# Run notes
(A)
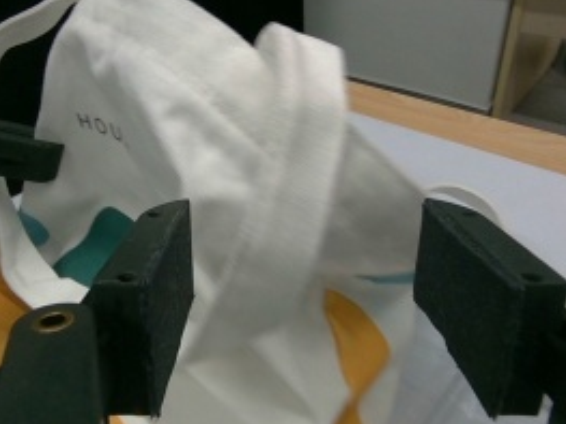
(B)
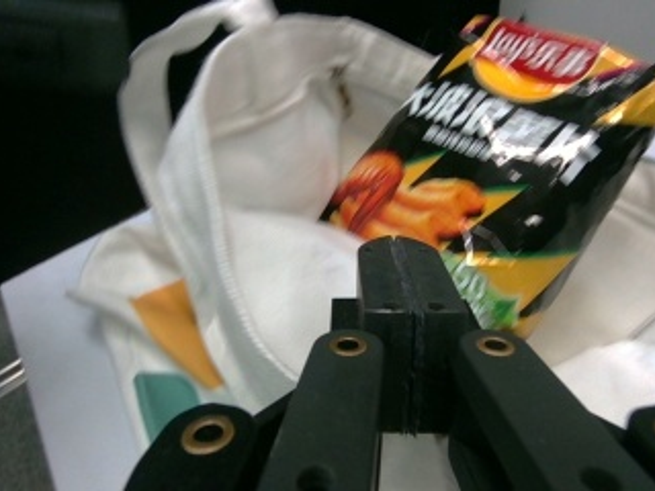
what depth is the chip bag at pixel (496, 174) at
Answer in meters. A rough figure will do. 0.2
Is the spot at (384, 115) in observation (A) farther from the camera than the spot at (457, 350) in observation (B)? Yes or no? Yes.
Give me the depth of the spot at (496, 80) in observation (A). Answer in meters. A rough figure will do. 1.4
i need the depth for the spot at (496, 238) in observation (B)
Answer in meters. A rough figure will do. 0.2
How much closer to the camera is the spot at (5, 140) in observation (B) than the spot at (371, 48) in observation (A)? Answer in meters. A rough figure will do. 0.5
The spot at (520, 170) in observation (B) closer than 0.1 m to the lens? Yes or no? No.
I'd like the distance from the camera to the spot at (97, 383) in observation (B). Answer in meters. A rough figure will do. 0.3
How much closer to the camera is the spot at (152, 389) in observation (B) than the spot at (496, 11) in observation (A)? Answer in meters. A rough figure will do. 1.1
